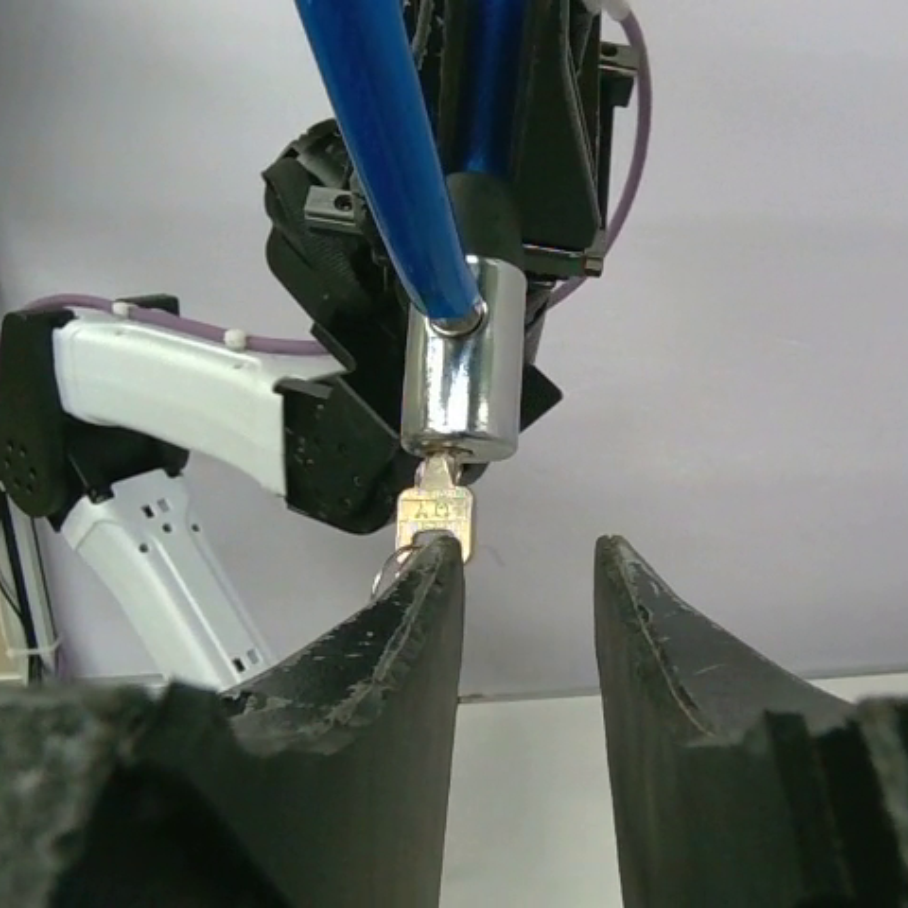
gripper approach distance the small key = 23 mm
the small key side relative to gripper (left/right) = left
